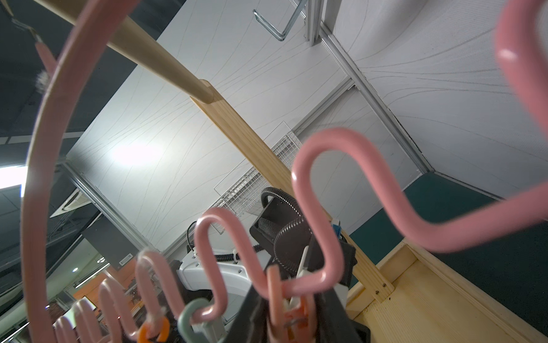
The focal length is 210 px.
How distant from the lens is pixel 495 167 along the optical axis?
0.374 meters

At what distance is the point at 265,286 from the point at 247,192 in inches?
28.92

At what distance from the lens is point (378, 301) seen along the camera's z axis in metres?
0.453

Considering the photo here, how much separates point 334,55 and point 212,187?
2.012ft

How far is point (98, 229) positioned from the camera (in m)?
0.921

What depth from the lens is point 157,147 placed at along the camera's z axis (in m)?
0.825

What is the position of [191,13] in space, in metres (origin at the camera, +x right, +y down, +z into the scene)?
(-0.274, -0.495, 0.707)

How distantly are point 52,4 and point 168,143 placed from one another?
28.86 inches

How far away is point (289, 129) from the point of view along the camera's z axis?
73.5 centimetres

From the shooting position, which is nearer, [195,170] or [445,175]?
[445,175]

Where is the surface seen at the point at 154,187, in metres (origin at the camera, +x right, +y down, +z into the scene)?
(-0.469, 0.058, 0.863)

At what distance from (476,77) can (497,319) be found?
0.327 meters

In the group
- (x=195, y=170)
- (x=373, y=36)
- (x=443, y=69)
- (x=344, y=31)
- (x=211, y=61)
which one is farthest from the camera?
(x=195, y=170)

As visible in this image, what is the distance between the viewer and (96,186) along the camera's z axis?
89.7 centimetres

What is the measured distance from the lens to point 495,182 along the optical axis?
0.403 metres

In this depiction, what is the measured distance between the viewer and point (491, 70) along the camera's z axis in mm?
249

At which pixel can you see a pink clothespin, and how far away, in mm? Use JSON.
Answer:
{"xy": [274, 289], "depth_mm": 71}

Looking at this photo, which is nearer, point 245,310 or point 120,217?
point 245,310
